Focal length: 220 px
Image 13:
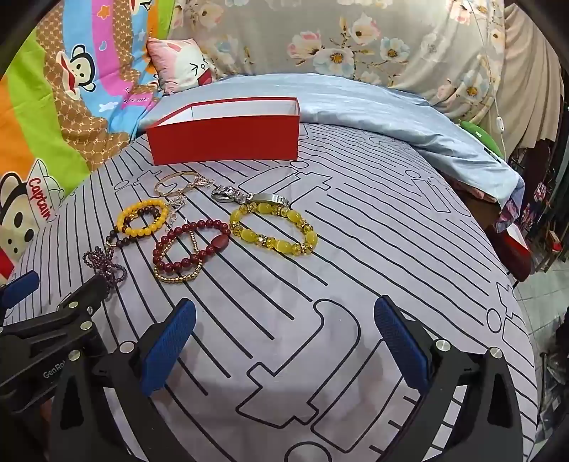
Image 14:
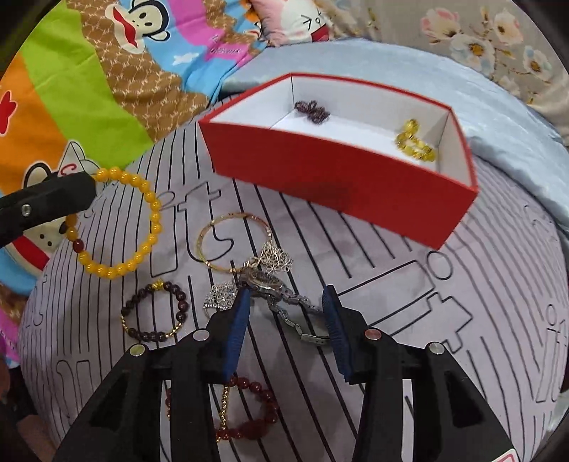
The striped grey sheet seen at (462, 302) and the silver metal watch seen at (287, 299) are 132 mm apart.
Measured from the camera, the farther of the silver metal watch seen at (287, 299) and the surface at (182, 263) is the surface at (182, 263).
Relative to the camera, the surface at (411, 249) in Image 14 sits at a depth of 150 mm.
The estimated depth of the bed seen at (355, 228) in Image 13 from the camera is 200 mm.
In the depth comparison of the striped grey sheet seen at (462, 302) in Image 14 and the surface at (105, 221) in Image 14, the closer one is the striped grey sheet seen at (462, 302) in Image 14.
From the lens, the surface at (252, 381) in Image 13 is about 106 mm away.
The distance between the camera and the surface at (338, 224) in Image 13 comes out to 203 mm.
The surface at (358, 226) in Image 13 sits 202 mm from the camera.
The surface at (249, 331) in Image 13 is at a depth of 130 mm.
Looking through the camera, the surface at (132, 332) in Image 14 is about 130 mm away.
